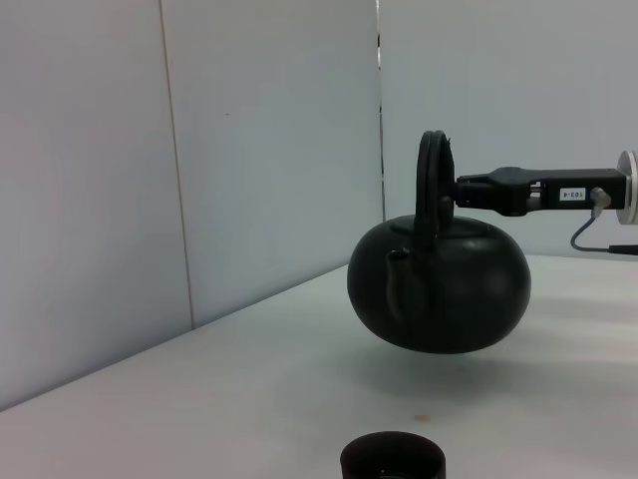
Query: Is it more than 80 centimetres from the camera to the spot at (549, 427)?
[A] No
[B] Yes
Result: A
Query: Which is the far one, the spot at (249, 250) or the spot at (345, 239)?
[A] the spot at (249, 250)
[B] the spot at (345, 239)
Result: B
Query: closer one? the spot at (501, 343) / the spot at (371, 217)
[A] the spot at (501, 343)
[B] the spot at (371, 217)
Result: A
Query: Check: the spot at (600, 319) nearer than 25 centimetres to camera?
[A] Yes
[B] No
Result: B
Query: What distance is the spot at (480, 365) from the camera at?
[A] 103 centimetres
[B] 48 centimetres
[C] 221 centimetres
Result: B
Query: Estimate the real-world distance between the spot at (549, 427) and the spot at (249, 250).
[A] 39 centimetres
[B] 19 centimetres
[C] 9 centimetres
Result: A
Query: Please estimate how far the spot at (371, 217) lies from the spot at (501, 343).
[A] 41 centimetres
[B] 29 centimetres
[C] 58 centimetres
[D] 21 centimetres
Result: A
